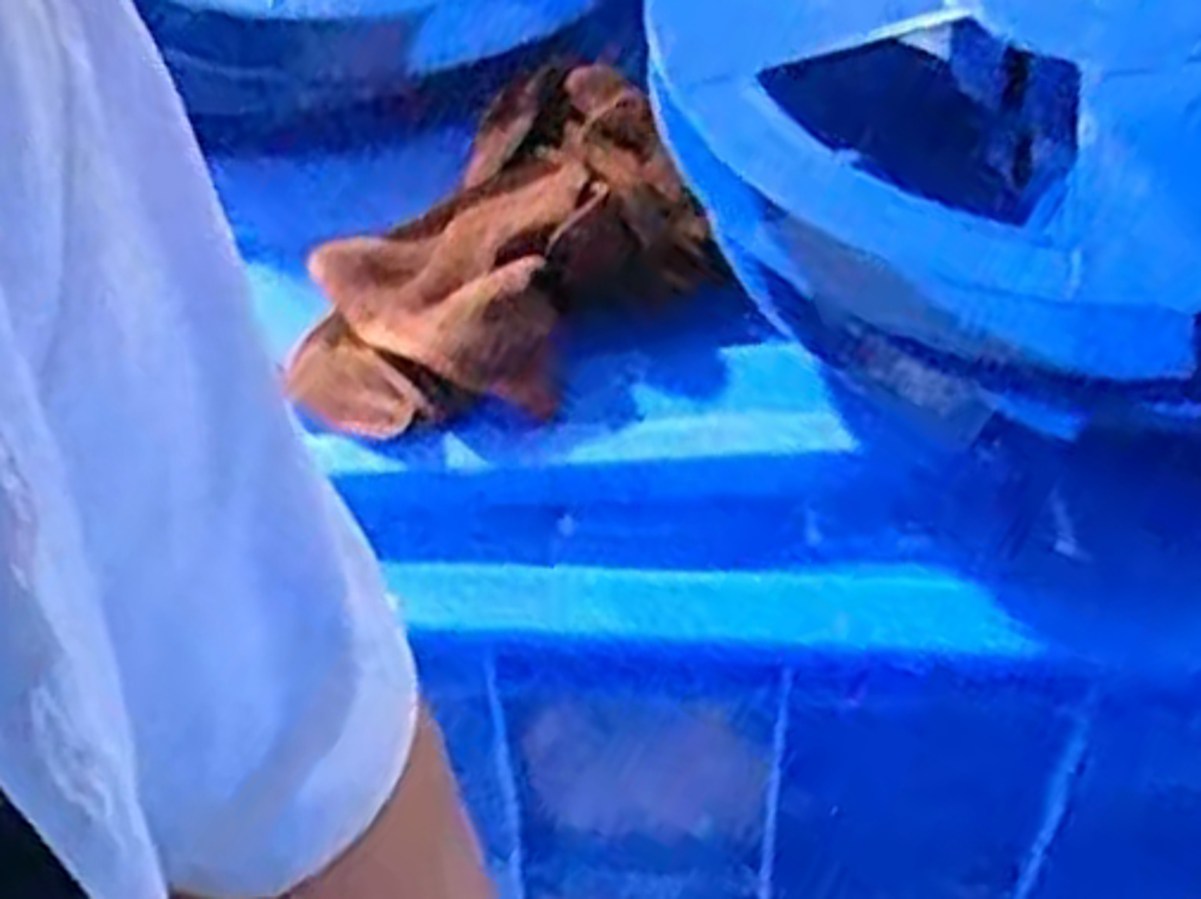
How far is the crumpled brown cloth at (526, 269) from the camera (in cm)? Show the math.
Opposite edges: (303, 414), (655, 119)
True size ≈ 18.5 cm
Size in the image = √((655 - 303)² + (414 - 119)²) = 459 px
Focal length ≈ 1750 px
Depth = focal length · true size / size in the image = 1750 · 18.5 / 459 = 70.5 cm
